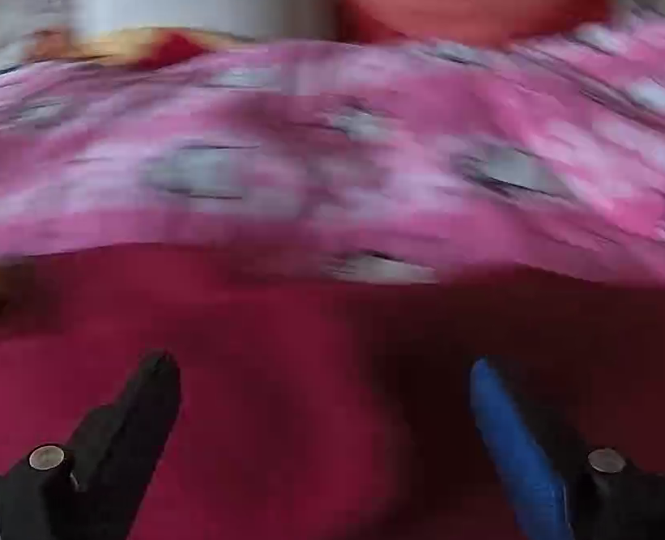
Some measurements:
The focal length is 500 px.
**Question:** Tell me the distance from the camera to the surface at (301, 240). Answer in a sentence.
**Answer:** Its depth is about 0.27 meters.

**Question:** Tell me the distance from the camera to the surface at (434, 133). Answer in a sentence.
**Answer:** Its depth is about 0.31 meters.

**Question:** Tell me the distance from the camera to the surface at (414, 19). Answer in a sentence.
**Answer:** Its depth is about 0.60 meters.

**Question:** Tell me the distance from the camera to the surface at (213, 520). Answer in a sentence.
**Answer:** Its depth is about 0.14 meters.

